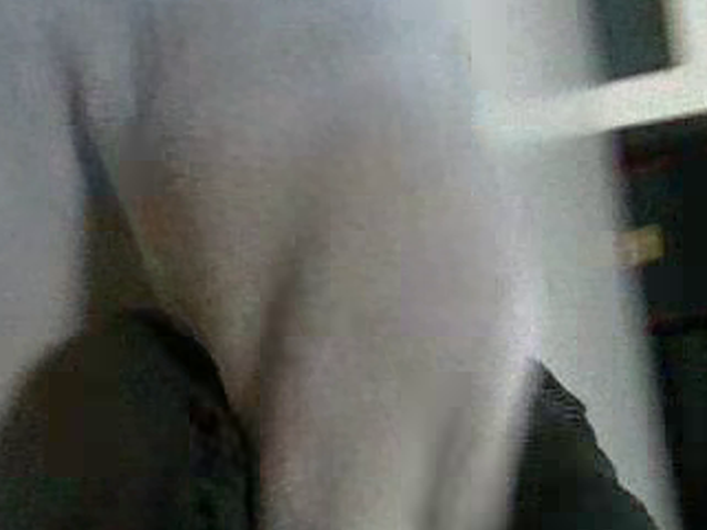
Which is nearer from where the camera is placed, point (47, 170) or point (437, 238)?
point (437, 238)

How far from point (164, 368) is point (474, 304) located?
2.6cm

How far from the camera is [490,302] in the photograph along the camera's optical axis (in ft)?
0.22

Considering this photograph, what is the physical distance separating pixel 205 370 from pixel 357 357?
0.047ft

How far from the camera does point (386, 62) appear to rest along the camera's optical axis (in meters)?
0.08

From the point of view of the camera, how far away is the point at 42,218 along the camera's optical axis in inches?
3.56

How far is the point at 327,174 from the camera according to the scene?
2.76 inches

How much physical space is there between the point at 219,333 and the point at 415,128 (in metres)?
0.02

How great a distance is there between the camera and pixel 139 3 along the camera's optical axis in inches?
3.31

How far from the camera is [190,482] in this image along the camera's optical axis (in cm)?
6.2

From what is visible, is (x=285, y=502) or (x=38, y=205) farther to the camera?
(x=38, y=205)

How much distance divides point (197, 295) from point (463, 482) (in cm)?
2.6

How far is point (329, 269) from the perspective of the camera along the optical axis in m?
0.07

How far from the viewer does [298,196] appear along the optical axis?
70 mm

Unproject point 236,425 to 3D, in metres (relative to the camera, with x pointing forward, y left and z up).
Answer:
(0.066, 0.009, -0.012)

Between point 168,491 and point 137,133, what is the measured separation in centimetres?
3.5

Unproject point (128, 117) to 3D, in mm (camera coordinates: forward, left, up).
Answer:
(82, 21, 14)

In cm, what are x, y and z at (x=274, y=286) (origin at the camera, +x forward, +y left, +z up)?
(6.8, 0.6, -0.2)

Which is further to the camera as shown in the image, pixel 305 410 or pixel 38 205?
pixel 38 205

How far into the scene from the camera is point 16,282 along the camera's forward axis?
0.09m
